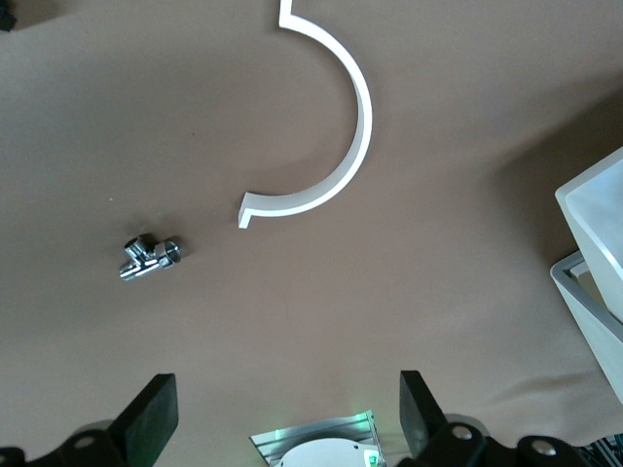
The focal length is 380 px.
Input: Q: lateral offset of the shiny metal fitting from the end effector's fingertips. Give it in cm. Use signs: + is right.
Output: -14.8
Input: Along the approach direction, how far is the shiny metal fitting past the fingertips? Give it in cm.
Output: 19.6
